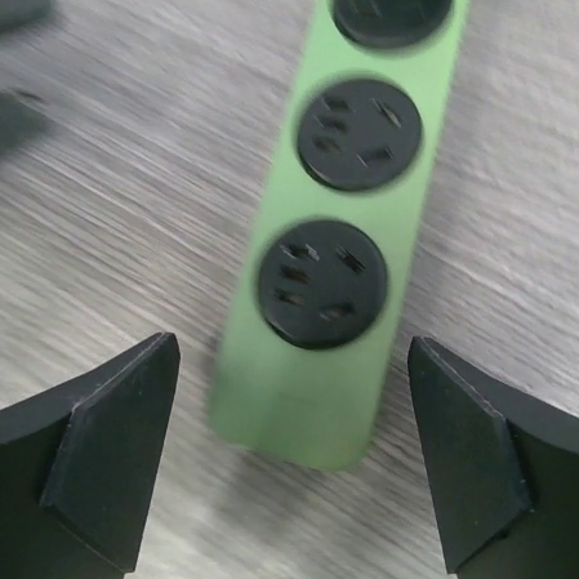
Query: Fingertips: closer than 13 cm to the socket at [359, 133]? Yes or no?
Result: Yes.
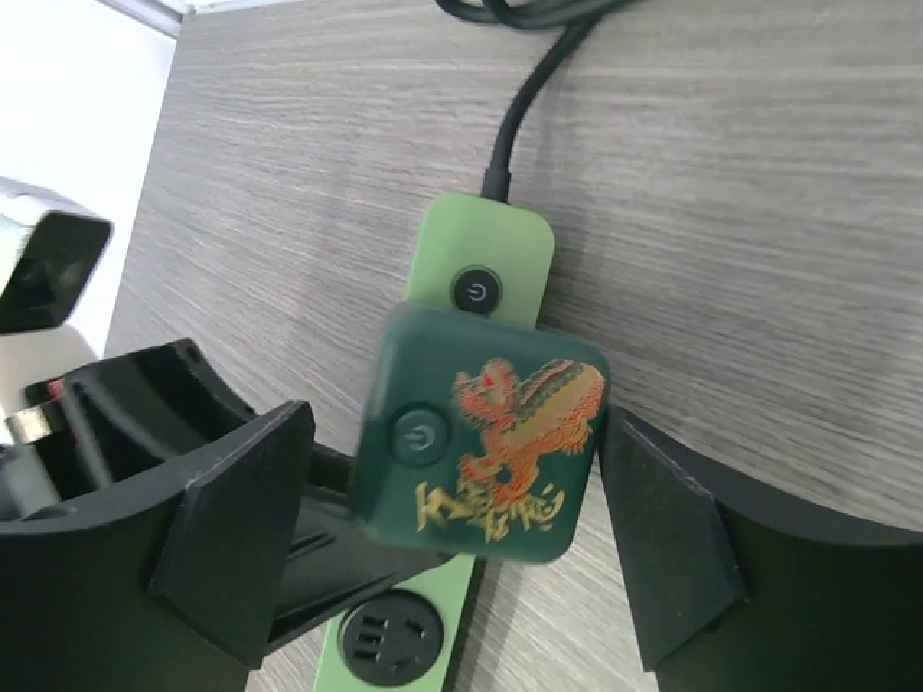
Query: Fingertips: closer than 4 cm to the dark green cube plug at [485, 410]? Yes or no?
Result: Yes.
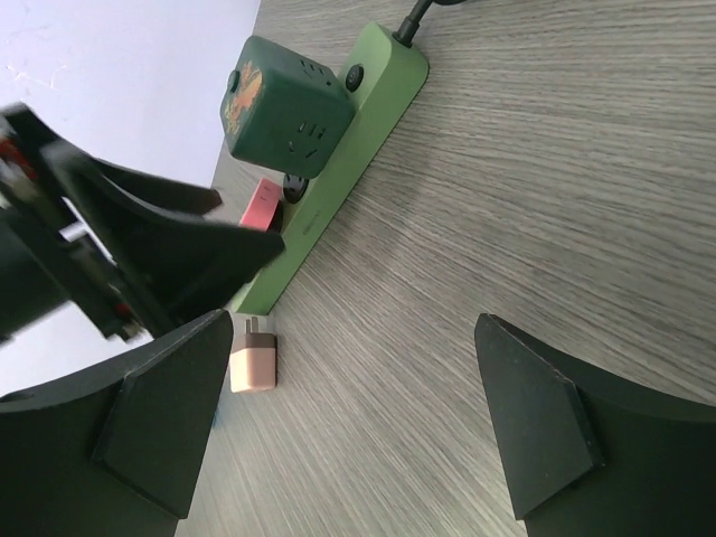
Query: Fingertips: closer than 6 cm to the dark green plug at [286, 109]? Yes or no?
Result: No.
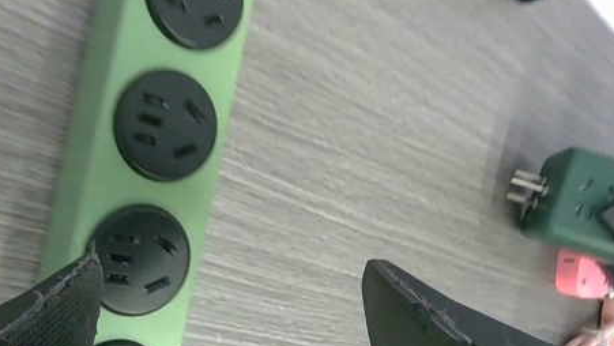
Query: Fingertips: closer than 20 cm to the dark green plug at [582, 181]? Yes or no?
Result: No.
